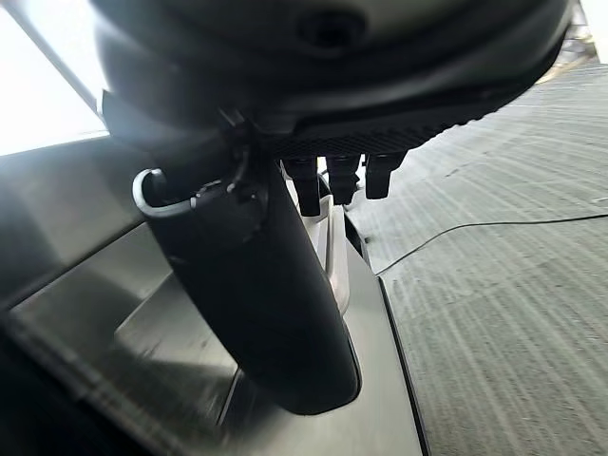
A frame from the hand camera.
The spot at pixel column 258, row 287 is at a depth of 0.075 m.
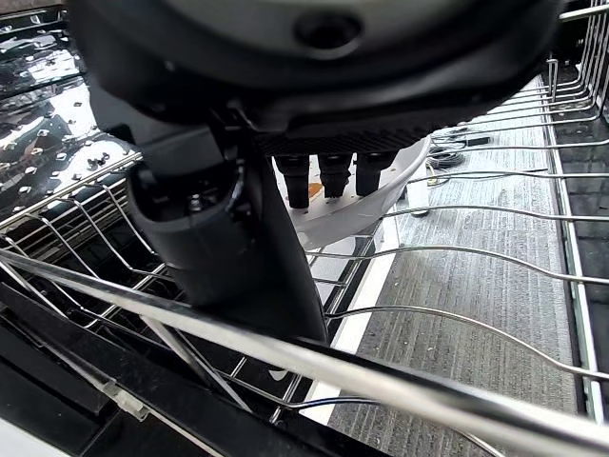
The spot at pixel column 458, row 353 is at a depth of 0.667 m.
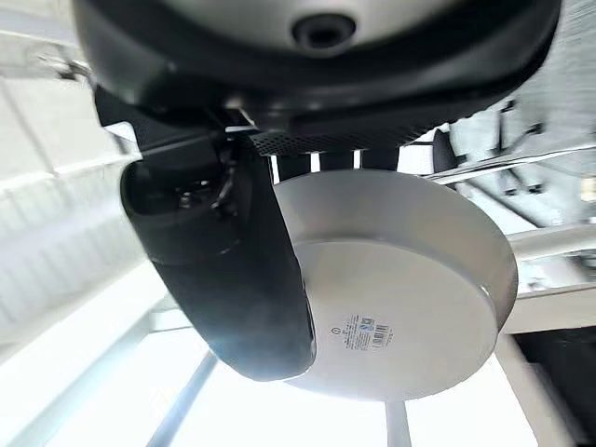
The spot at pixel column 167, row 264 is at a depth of 0.061 m.
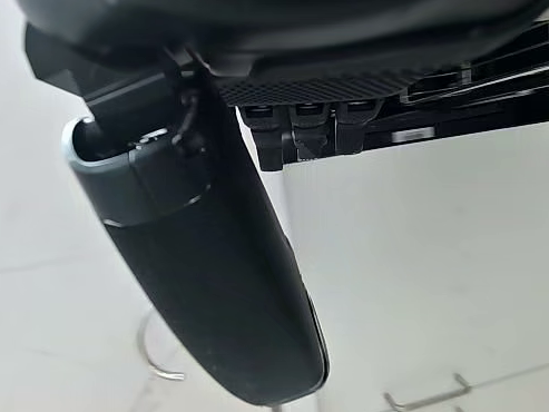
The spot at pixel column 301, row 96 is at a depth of 0.078 m.
